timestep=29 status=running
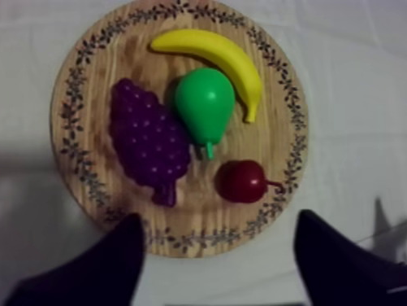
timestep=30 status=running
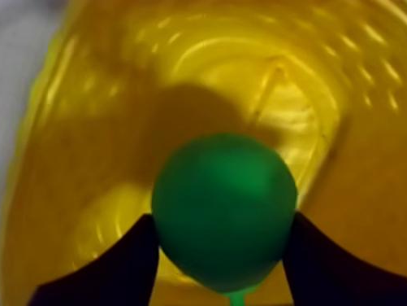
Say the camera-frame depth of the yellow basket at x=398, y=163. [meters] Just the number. 0.146
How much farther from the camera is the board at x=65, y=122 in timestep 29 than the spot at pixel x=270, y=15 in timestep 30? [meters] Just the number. 0.144
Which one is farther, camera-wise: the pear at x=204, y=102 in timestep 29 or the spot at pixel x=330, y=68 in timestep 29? spot at pixel x=330, y=68 in timestep 29
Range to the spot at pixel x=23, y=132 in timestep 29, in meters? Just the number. 0.308
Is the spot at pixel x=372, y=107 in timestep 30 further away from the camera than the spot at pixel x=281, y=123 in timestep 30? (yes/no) No.
